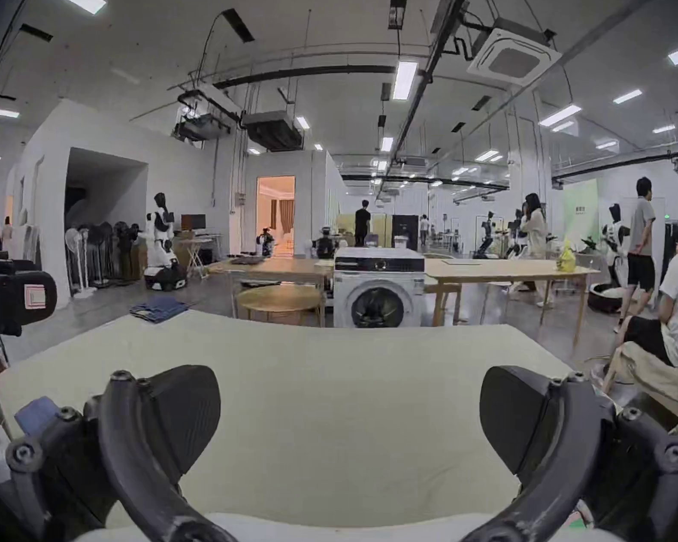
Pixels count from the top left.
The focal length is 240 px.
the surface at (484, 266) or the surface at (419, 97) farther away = The surface at (419, 97)
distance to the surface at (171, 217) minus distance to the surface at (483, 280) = 1.90 m
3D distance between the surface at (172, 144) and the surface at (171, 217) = 2.38 m
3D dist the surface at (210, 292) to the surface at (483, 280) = 3.61 m
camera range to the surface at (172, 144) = 4.17 m
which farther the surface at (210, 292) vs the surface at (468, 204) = The surface at (468, 204)
